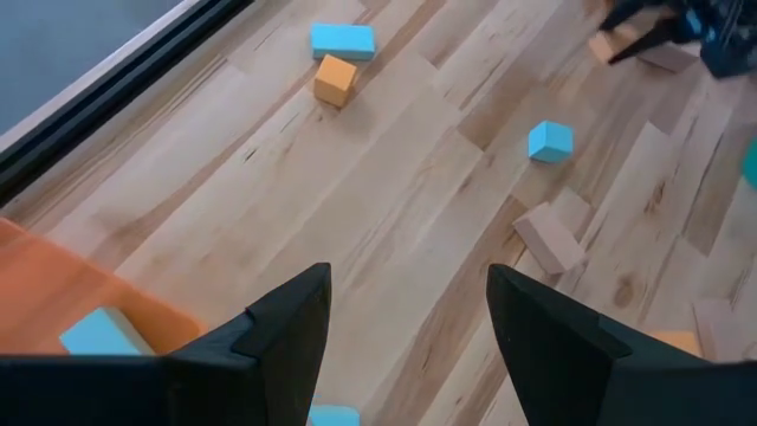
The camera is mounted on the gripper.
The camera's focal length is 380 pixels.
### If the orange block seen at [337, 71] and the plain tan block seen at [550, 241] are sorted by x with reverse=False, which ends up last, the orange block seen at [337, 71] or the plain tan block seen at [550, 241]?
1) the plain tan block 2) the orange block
1

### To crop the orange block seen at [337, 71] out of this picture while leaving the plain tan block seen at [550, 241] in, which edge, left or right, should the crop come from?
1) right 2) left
2

